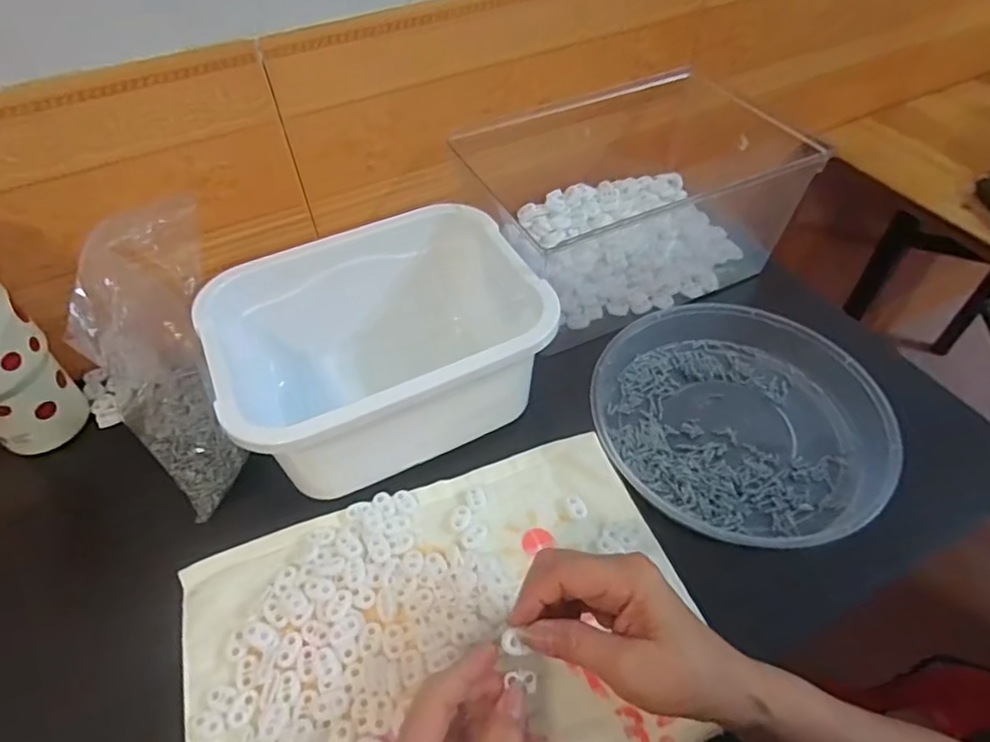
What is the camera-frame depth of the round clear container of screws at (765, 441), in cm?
49.7
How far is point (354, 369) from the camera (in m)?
0.44
